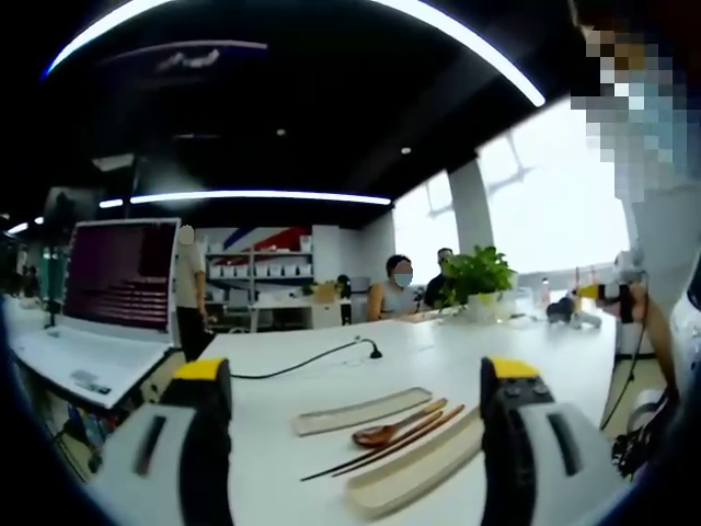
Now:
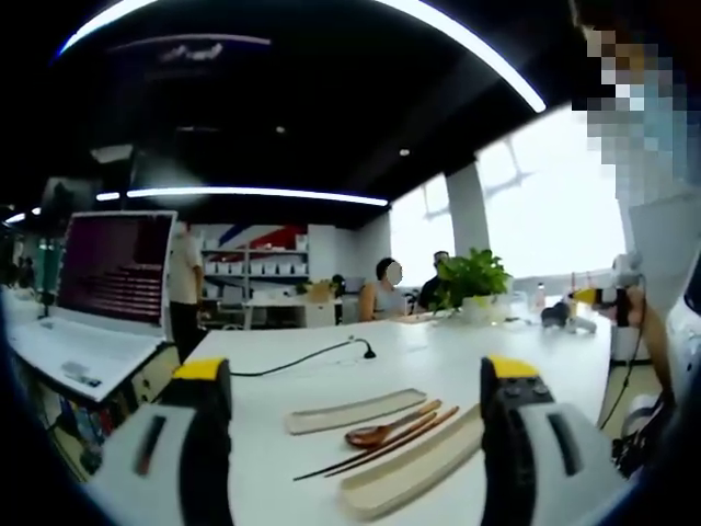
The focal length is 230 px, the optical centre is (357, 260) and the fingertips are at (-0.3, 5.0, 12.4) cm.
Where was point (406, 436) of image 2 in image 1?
[412, 434]
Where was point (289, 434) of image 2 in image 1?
[297, 436]
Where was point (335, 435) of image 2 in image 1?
[342, 435]
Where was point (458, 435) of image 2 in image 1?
[464, 433]
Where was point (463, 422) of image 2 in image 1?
[470, 419]
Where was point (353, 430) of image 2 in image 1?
[360, 430]
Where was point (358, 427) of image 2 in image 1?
[365, 427]
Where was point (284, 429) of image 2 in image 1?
[291, 431]
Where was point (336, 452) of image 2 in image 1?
[343, 451]
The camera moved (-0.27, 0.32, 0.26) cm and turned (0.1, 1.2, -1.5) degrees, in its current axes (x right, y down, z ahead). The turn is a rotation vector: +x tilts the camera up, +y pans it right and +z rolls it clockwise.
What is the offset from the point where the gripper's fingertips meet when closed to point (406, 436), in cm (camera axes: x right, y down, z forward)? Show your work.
In image 1: (412, 434)
Lens distortion: too large to triangulate
Depth by eye ≈ 24.1 cm
Right of the camera ≈ 6.7 cm
Down from the camera ≈ 24.1 cm
From the fingertips = (right, down, depth) - fingertips = (6.7, 24.1, 24.1) - (-0.3, 5.0, 12.4) = (7.0, 19.1, 11.7) cm
Is that point where the fingertips would close? no
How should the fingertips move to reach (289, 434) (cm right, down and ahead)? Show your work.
In image 1: (297, 436)
Lens distortion: too large to triangulate
Depth by eye ≈ 24.5 cm
Right of the camera ≈ -9.5 cm
Down from the camera ≈ 24.6 cm
From the fingertips = (right, down, depth) - fingertips = (-9.5, 24.6, 24.5) - (-0.3, 5.0, 12.4) = (-9.2, 19.6, 12.1) cm
Is that point where the fingertips would close? no
